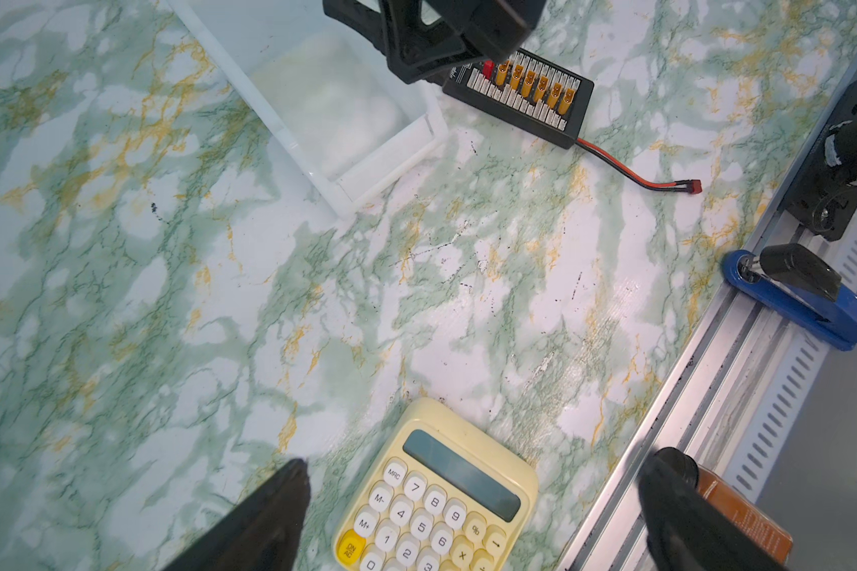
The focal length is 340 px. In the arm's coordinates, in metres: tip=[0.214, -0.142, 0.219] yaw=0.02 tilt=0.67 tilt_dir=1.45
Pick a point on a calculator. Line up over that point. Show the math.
Calculator: at (439, 510)
Going straight down, the gripper lands at: (440, 394)
Gap right in the image ≈ -0.001 m
Gap up in the image ≈ -0.078 m
Image right, in the arm's axes = (cos(yaw), sin(yaw)) = (cos(0.02), sin(0.02)) = (1.000, 0.020)
Image up, in the arm's axes = (-sin(yaw), cos(yaw)) = (-0.020, 1.000)
Move = gap right × image right + gap up × image up = -0.001 × (1.000, 0.020) + (-0.078) × (-0.020, 1.000) = (0.001, -0.078) m
Target = tip + move = (0.214, -0.142) + (0.001, -0.078) = (0.215, -0.220) m
Length of the move = √(0.001² + (-0.078)²) = 0.078 m
Lined up already (within 0.02 m)? 0.078 ≥ 0.02, so no
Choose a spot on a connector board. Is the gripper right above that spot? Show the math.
Connector board: at (527, 91)
Going straight down, the gripper lands at: (440, 394)
Gap right in the image ≈ 0.080 m
Gap up in the image ≈ 0.271 m
Image right, in the arm's axes = (cos(yaw), sin(yaw)) = (cos(0.02), sin(0.02)) = (1.000, 0.020)
Image up, in the arm's axes = (-sin(yaw), cos(yaw)) = (-0.020, 1.000)
Move = gap right × image right + gap up × image up = 0.080 × (1.000, 0.020) + 0.271 × (-0.020, 1.000) = (0.075, 0.273) m
Target = tip + move = (0.214, -0.142) + (0.075, 0.273) = (0.289, 0.131) m
Length of the move = √(0.075² + 0.273²) = 0.283 m
Lined up (within 0.02 m)? 0.283 ≥ 0.02, so no
